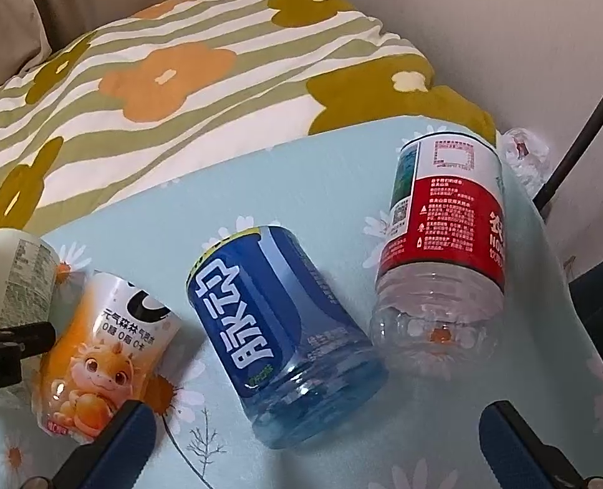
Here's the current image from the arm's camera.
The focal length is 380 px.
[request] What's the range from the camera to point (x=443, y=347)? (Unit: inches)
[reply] 6.2 in.
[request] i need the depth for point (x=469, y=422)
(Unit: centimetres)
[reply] 17.0 cm.
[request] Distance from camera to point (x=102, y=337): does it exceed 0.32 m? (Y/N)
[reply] N.
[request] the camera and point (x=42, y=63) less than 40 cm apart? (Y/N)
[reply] N.
